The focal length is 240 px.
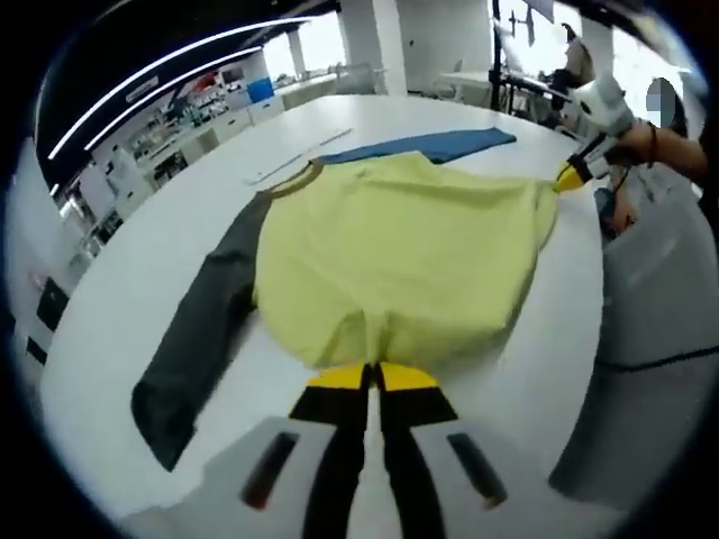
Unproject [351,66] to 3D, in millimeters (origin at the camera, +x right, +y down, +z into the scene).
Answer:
(-237, -2484, 2212)

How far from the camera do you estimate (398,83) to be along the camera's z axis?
3514mm

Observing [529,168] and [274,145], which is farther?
[274,145]

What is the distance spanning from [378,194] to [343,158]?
0.489 ft

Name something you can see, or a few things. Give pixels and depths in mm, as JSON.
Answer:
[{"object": "blue sleeve", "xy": [433, 145], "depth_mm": 411}, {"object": "yellow shirt", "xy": [399, 253], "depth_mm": 242}, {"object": "white table", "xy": [170, 281], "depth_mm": 271}]

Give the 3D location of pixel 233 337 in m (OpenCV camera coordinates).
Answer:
(-0.138, 0.074, 0.203)

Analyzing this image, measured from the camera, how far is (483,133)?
1.478ft

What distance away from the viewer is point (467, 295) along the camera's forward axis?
0.651 ft

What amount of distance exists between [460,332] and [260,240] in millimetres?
256

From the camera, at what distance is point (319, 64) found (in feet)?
12.723

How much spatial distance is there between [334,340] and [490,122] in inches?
26.36

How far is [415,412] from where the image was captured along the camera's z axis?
0.069 metres

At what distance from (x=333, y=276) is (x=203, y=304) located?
16.2 cm

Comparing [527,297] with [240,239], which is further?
[240,239]

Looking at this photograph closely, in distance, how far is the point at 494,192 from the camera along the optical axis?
0.281 meters

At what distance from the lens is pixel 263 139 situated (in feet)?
2.040

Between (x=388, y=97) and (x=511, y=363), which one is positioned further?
(x=388, y=97)

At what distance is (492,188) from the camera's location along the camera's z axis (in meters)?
0.286
